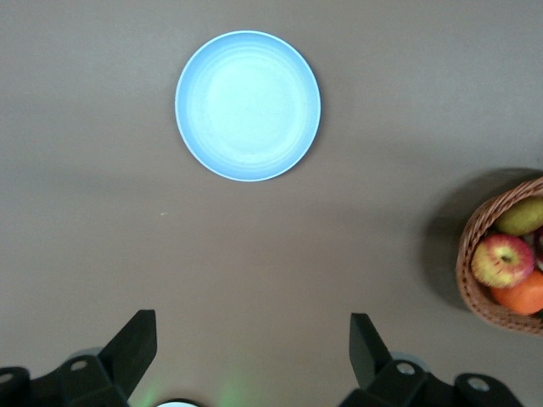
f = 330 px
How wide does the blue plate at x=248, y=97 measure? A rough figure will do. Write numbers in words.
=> Eight inches
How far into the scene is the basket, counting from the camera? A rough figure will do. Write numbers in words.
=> Nineteen inches
